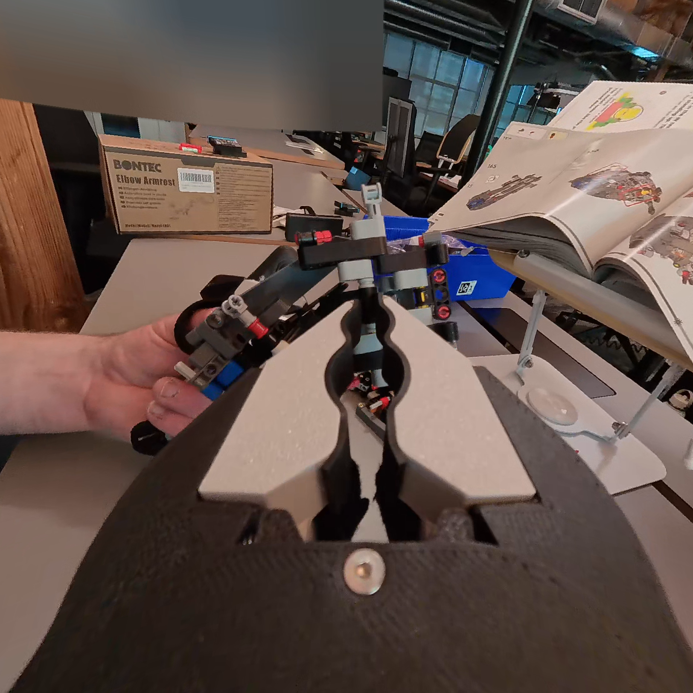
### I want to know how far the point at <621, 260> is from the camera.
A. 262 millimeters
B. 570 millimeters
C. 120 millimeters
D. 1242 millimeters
A

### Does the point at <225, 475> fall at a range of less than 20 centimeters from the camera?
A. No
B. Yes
B

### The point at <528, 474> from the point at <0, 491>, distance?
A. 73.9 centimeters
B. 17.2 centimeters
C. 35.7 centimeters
C

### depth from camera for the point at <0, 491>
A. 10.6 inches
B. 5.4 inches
A

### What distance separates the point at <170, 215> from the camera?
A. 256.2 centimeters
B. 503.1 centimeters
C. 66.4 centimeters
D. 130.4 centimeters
C

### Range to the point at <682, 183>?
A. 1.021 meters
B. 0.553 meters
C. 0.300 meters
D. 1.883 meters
C

